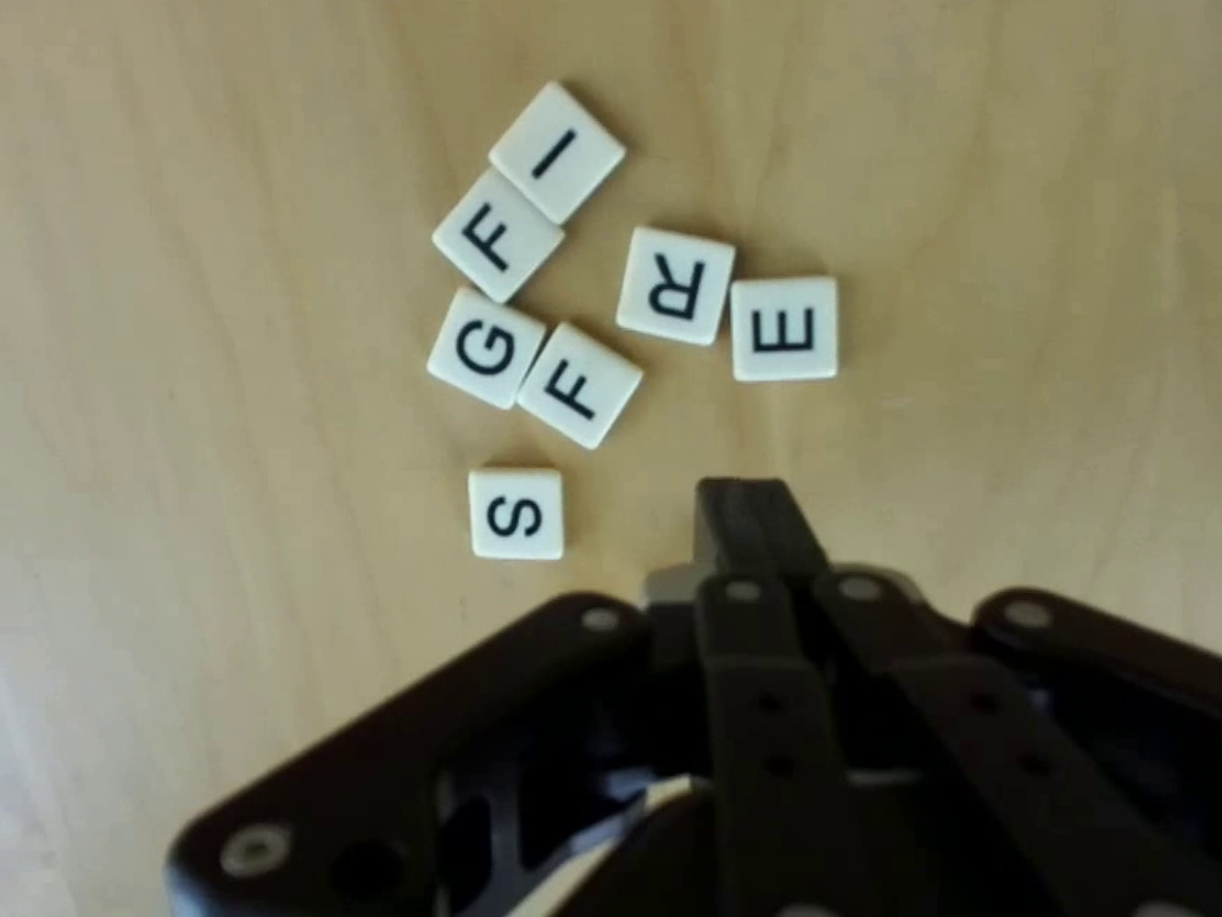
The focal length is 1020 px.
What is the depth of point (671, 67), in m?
0.181
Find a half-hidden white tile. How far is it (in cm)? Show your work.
Pixel: (554, 151)
Opposite edges: (519, 117), (593, 189)
Apparent size = √((593 - 519)² + (189 - 117)²) = 103 px
Real size ≈ 1.8 cm
Distance = focal length × real size / apparent size = 1020 × 1.8 / 103 = 17.8 cm
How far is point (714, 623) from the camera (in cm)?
12.1
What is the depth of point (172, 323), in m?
0.213
